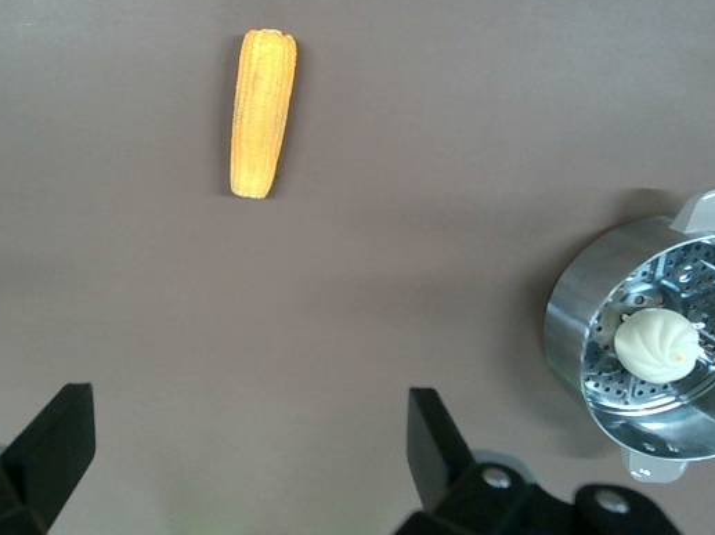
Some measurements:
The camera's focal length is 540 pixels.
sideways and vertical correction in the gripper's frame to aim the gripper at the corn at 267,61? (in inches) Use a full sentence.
To center the corn at 267,61 on the tool axis, the gripper moves 0.3 inches left and 5.9 inches up.
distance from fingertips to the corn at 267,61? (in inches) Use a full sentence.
The Euclidean distance from the gripper fingertips to the corn at 267,61 is 14.1 inches.
